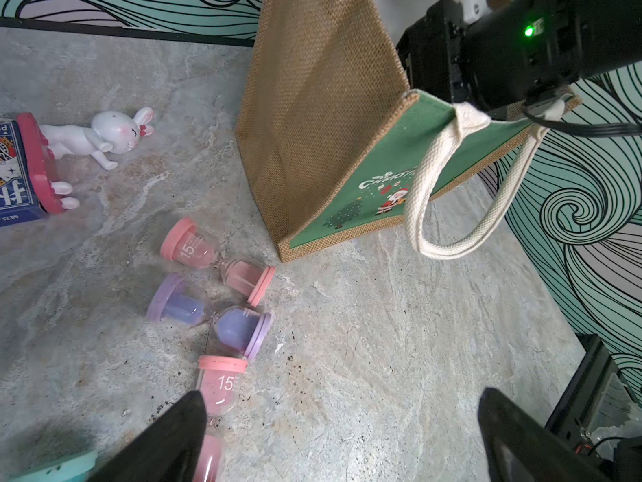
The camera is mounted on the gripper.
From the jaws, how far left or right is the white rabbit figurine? 22.2 centimetres left
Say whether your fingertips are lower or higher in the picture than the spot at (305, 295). lower
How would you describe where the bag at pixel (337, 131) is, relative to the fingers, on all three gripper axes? 0.3 centimetres left / 6.6 centimetres up / 15.1 centimetres forward
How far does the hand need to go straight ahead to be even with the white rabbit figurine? 22.4 centimetres
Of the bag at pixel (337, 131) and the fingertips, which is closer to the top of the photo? the bag at pixel (337, 131)
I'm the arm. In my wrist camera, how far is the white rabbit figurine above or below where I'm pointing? 5.7 centimetres up
